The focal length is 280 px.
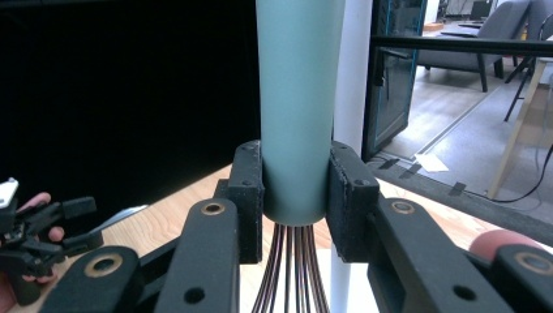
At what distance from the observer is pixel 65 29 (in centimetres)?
88.3

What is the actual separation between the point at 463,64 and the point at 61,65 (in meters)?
3.090

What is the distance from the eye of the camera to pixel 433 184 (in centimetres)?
157.0

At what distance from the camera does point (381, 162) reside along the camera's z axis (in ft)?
5.914

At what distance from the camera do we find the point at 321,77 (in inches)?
3.10

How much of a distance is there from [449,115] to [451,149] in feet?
1.887

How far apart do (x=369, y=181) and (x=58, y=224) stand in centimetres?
49.2

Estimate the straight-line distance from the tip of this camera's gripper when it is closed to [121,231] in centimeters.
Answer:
47.6

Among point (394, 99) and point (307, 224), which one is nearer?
point (307, 224)

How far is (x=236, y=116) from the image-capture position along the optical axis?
141.8 cm

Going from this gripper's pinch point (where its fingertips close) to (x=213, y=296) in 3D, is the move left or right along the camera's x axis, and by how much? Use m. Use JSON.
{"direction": "left", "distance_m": 0.019}

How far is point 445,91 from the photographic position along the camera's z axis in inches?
108.09

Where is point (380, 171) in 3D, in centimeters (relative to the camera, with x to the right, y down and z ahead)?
(63.5, 9.2, 172.1)

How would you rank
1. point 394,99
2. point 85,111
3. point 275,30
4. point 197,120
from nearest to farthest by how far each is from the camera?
point 275,30
point 85,111
point 197,120
point 394,99

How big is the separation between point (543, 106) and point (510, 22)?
6.275 ft

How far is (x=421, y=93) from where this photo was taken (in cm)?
276.4

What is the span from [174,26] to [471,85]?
116.30 inches

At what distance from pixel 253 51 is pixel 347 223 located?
54.08 inches

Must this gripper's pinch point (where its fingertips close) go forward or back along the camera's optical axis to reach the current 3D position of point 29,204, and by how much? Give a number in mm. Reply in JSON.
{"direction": "forward", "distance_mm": 286}

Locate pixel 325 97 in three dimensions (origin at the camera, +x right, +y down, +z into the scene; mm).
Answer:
(14, -17, 81)

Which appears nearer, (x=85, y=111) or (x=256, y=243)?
(x=256, y=243)

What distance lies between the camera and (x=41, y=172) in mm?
973

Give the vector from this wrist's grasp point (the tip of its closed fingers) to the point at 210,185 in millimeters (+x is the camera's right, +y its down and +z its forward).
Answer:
(-141, 54, 466)

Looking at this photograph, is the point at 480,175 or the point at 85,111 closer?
the point at 85,111

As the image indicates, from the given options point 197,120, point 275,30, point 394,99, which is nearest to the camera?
point 275,30

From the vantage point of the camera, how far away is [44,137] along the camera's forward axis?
94.9 cm

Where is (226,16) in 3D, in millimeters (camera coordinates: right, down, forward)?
(-208, -591, 1191)
